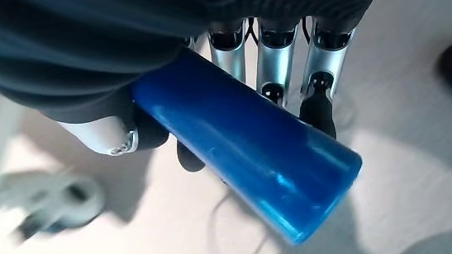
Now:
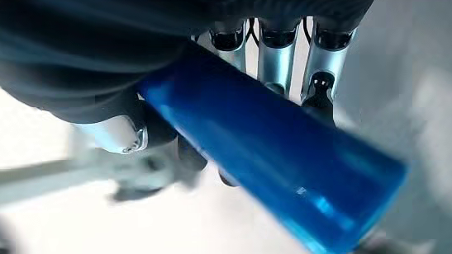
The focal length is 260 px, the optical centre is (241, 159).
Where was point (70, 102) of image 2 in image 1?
on the gripper
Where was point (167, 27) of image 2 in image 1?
on the gripper
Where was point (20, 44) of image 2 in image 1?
on the gripper
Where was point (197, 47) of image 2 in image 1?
on the gripper
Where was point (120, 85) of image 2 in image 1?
on the gripper
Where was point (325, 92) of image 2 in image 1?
on the gripper
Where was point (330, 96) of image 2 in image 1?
on the gripper
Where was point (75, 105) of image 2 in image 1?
on the gripper
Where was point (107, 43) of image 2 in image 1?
on the gripper
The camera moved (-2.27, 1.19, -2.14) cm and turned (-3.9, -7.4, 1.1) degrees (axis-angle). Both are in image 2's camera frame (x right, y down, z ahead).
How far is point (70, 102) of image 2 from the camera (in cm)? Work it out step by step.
Same point in image 1: it moves with the camera, so can't triangulate
Estimated depth ≈ 7.4 cm
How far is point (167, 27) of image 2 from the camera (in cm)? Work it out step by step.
Same point in image 1: it moves with the camera, so can't triangulate
Estimated depth ≈ 5.6 cm
